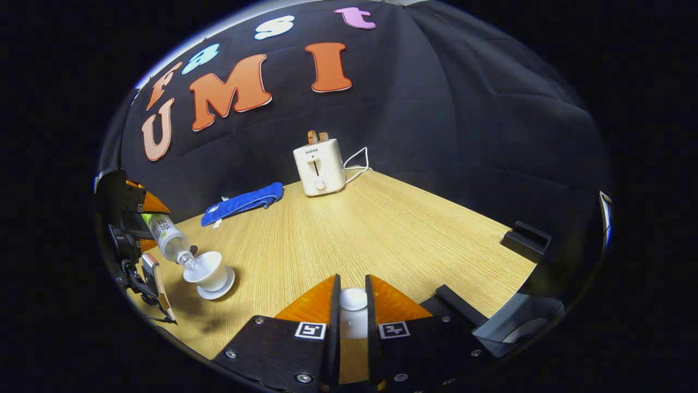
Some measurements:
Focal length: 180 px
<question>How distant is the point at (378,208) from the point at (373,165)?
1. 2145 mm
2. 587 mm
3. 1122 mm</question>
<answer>2</answer>
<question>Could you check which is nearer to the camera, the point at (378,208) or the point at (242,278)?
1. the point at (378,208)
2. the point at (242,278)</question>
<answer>2</answer>
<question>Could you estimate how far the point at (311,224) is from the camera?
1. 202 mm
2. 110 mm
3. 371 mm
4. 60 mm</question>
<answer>3</answer>
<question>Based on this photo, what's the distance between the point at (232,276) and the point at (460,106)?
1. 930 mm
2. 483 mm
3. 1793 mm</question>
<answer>1</answer>
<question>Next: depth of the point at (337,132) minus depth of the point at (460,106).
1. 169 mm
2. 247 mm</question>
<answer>2</answer>
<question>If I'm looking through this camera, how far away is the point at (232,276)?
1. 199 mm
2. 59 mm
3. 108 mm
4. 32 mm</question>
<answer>1</answer>
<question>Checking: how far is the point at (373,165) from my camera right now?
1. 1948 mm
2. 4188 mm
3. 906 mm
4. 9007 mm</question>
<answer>3</answer>
